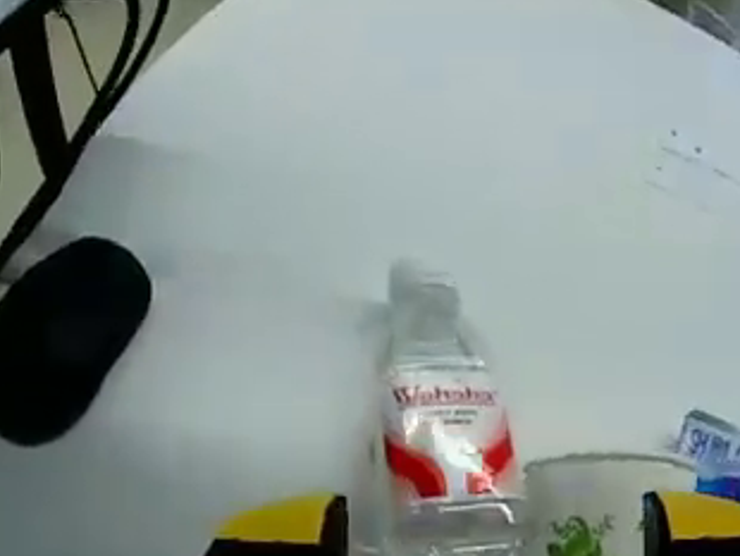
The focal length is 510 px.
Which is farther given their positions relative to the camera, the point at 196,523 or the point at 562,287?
the point at 562,287

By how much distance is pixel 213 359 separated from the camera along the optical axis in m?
0.222

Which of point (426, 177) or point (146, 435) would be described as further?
point (426, 177)

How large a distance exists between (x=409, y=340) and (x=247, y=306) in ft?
0.295

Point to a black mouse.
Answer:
(63,335)

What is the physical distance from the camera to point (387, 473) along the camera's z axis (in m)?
0.166

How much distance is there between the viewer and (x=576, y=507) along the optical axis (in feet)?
0.518

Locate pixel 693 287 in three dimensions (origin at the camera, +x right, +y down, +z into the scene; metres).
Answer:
(0.231, 0.007, 0.310)

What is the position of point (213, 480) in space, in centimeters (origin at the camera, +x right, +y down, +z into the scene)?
(-6.8, 8.1, 19.0)

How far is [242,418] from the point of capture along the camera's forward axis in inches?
8.23

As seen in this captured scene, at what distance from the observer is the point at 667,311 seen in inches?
11.47

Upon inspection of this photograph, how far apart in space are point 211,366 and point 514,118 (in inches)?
11.93

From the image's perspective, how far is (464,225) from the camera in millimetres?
301

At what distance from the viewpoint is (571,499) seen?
6.32 inches

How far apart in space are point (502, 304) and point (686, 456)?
0.434 ft

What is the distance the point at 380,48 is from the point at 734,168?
0.403 m

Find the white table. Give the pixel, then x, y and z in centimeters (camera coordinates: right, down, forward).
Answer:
[504,113], at (10.6, -13.6, 38.7)

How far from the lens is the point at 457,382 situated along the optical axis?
17.4 cm

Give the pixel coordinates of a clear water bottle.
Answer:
(435, 487)

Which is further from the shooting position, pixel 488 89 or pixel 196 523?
pixel 488 89
